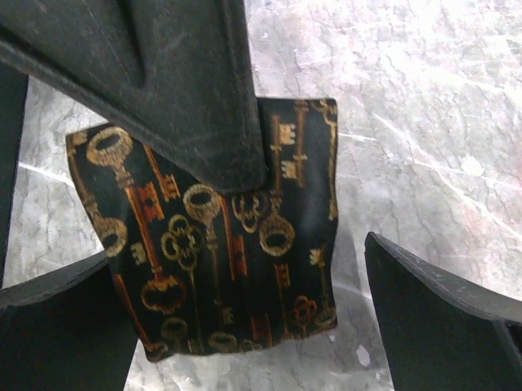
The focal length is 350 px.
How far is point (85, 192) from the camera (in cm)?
8.2
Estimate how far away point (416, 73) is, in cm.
19.4
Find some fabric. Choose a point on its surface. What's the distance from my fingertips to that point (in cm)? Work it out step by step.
Where the fingertips would meet: pixel (261, 240), depth: about 14.9 cm
Fabric: pixel (220, 257), depth: about 8.6 cm
Ahead = object depth - fingertip depth = 8.6 - 14.9 = -6.3 cm
Right of the fingertips: about -0.8 cm
Down from the fingertips: about -0.3 cm
Straight-line distance = sqrt(ahead^2 + right^2 + down^2) = sqrt((-6.3)^2 + (-0.8)^2 + (-0.3)^2) = 6.4 cm
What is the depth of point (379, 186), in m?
0.179
